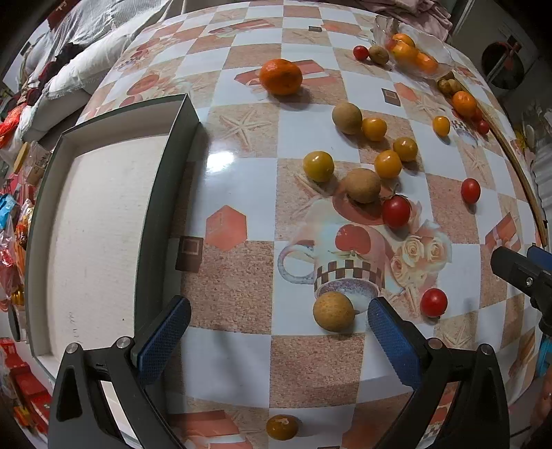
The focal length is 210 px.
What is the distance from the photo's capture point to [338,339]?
0.128 metres

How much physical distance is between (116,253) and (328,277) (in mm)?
168

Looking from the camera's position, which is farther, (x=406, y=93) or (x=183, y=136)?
(x=406, y=93)

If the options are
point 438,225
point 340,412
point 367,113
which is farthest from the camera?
point 367,113

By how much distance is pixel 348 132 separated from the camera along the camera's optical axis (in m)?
0.150

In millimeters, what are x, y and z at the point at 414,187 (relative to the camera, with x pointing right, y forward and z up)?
(113, 148, 41)

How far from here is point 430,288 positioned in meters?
0.132

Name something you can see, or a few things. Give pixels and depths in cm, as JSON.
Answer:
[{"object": "larger red tomato", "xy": [396, 210], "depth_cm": 12.6}, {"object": "small red cherry tomato", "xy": [433, 302], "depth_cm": 11.5}, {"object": "round tan-brown fruit", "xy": [333, 311], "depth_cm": 11.6}, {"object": "yellow-green tomato", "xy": [318, 165], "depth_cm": 13.2}, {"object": "white floor", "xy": [112, 207], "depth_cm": 14.6}, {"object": "bright orange mandarin", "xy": [280, 76], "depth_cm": 14.2}]

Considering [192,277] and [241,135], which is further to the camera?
[241,135]

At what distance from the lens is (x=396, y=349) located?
73 millimetres

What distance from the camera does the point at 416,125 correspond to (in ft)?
0.527

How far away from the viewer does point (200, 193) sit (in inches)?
5.89

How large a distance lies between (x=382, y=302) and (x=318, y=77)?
0.694ft

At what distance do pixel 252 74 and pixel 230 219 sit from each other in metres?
0.159

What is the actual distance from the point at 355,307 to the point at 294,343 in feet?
0.156

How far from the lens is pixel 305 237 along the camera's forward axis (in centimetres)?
14.2

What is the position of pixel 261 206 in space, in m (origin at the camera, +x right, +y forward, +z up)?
(-0.012, 0.147, 0.021)

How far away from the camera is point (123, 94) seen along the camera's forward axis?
0.183 metres
